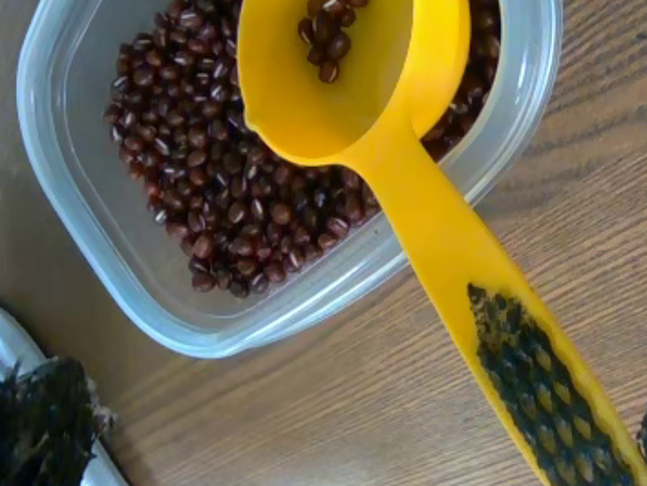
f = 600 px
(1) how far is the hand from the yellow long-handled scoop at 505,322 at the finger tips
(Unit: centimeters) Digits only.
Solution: 2.9
